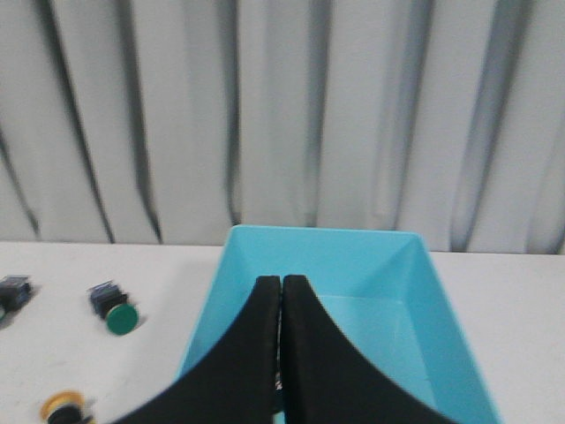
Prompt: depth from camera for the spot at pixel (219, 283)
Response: 47.3cm

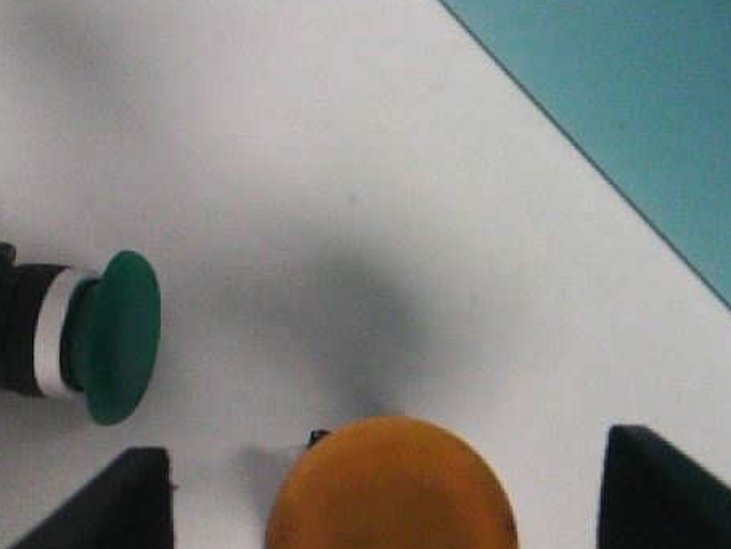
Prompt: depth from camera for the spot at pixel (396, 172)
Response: 21.9cm

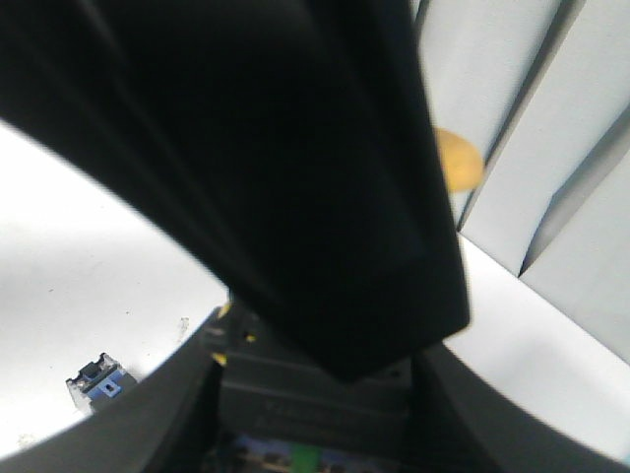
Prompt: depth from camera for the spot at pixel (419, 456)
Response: 8.5cm

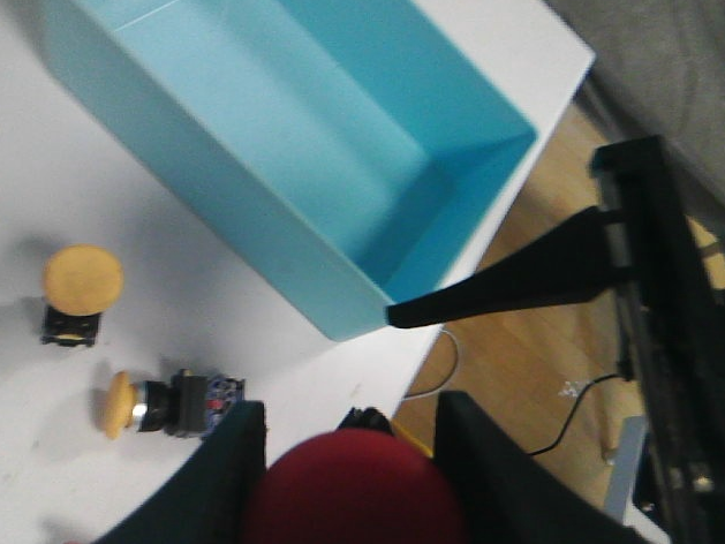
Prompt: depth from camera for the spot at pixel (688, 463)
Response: 16.1cm

